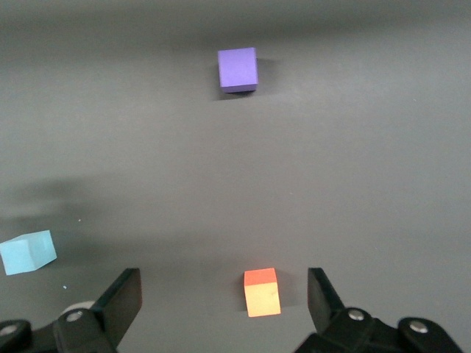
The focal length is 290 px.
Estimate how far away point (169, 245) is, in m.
0.581
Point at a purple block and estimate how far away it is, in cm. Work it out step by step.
Position in the image: (237, 70)
Endpoints: (219, 72), (258, 69)
Size in pixels = sqrt((258 - 219)^2 + (72 - 69)^2) = 39 px
Physical size: about 6.7 cm
Depth = focal length * physical size / size in pixels = 290 * 6.7 / 39 = 49.8 cm
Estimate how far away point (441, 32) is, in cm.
51.5
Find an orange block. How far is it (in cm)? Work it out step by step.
Position in the image: (263, 292)
Endpoints: (258, 269), (264, 315)
Size in pixels = sqrt((264 - 258)^2 + (315 - 269)^2) = 46 px
Physical size: about 8.6 cm
Depth = focal length * physical size / size in pixels = 290 * 8.6 / 46 = 54.2 cm
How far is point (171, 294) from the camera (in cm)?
59.4
